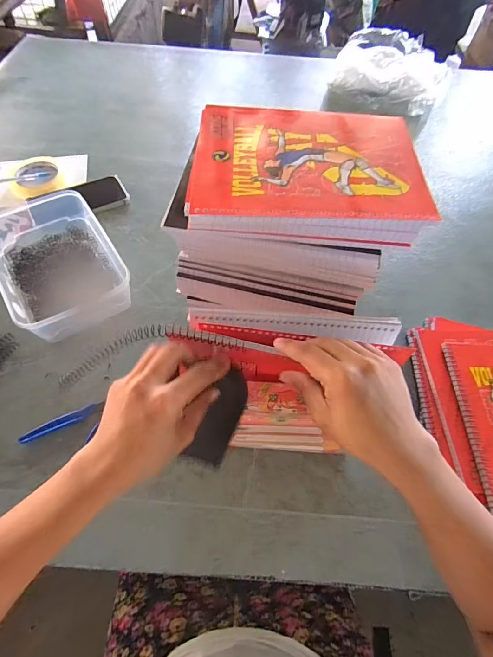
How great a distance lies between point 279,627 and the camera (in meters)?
0.462

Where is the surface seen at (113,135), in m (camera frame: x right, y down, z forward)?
(-0.299, -0.436, 0.790)

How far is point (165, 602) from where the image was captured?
0.496 m

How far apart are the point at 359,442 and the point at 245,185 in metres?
0.219

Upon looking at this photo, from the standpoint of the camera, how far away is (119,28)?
2.008 meters

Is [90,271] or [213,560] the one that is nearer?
[213,560]

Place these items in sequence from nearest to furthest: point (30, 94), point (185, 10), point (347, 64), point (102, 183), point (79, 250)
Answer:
point (79, 250)
point (102, 183)
point (30, 94)
point (347, 64)
point (185, 10)

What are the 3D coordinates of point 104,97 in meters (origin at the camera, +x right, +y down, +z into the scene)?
(-0.348, -0.568, 0.862)

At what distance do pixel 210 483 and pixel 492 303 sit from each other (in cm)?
53.2

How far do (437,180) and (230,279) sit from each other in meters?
0.623

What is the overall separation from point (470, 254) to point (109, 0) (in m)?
2.440

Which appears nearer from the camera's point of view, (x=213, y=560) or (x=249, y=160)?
(x=249, y=160)

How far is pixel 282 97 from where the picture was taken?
0.925m

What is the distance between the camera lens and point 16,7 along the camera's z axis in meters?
1.682

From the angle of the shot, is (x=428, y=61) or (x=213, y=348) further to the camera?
(x=428, y=61)

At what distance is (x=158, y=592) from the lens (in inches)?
19.80

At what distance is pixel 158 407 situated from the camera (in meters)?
0.249

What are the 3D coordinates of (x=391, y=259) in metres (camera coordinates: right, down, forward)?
(0.267, -0.128, 0.648)

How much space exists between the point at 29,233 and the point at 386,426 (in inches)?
24.64

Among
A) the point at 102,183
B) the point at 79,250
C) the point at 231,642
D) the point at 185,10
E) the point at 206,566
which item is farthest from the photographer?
the point at 185,10

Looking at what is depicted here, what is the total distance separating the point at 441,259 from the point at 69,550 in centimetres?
69.6

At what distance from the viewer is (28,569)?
0.822 feet

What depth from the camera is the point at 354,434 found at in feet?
0.832
